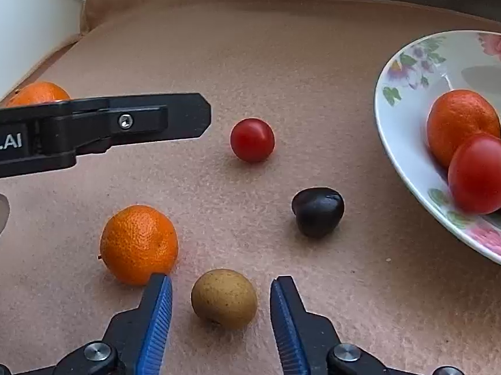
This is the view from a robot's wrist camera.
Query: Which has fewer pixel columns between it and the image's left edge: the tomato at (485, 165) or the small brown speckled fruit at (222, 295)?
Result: the small brown speckled fruit
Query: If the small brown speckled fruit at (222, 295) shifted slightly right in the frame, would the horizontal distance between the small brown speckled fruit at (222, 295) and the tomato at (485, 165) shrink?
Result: yes
